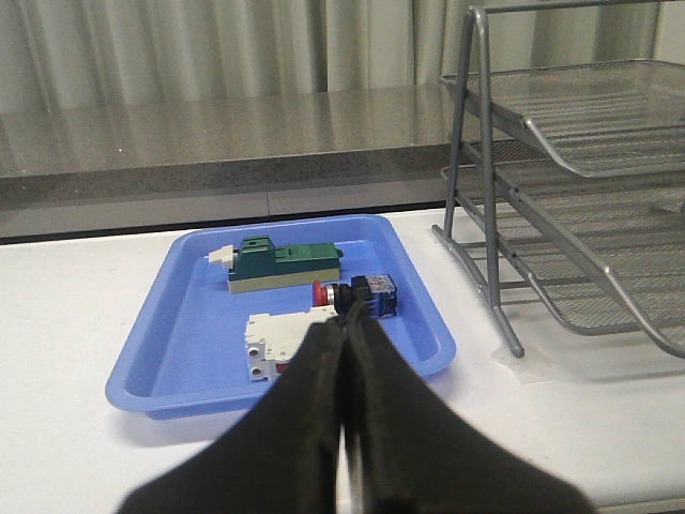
### I need to know which of the spot at pixel <193, 187> and the white block located at <276, 341> is farther from the camera.
the spot at pixel <193, 187>

### In three-dimensional space, how far apart are the blue tray located at <194, 322> and the flat green block located at <280, 265>? Use inches. A rough figure will do.
4 inches

### For this image, determine the depth of the blue tray located at <194, 322>. Use inches. A rough figure will do.
20 inches

### Pick the nearer of the spot at pixel <119, 307> and the spot at pixel <30, 480>.
the spot at pixel <30, 480>

### Say whether the flat green block located at <280, 265> is located less than 10 inches from the camera that shot this. Reply YES or NO.
NO

